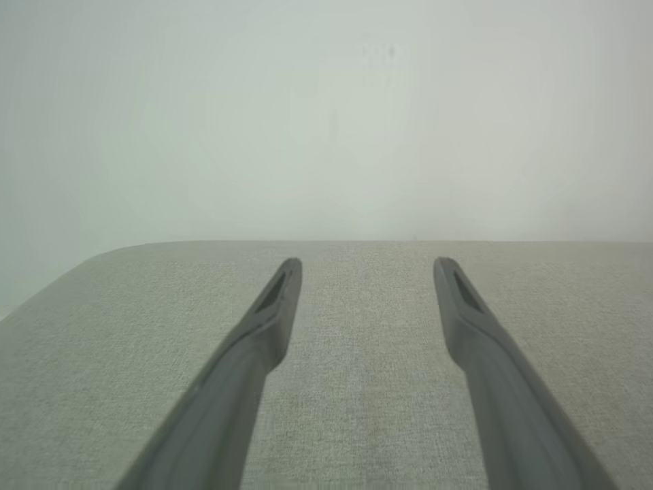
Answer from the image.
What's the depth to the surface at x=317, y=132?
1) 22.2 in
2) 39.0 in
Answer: 1) 22.2 in
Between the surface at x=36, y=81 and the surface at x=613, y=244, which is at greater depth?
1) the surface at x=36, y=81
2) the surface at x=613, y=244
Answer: 1) the surface at x=36, y=81
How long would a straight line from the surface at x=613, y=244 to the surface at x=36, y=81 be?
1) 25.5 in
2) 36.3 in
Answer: 2) 36.3 in
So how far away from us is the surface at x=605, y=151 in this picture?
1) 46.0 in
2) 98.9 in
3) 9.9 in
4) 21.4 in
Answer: 4) 21.4 in
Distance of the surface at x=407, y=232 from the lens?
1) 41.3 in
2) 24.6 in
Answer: 2) 24.6 in
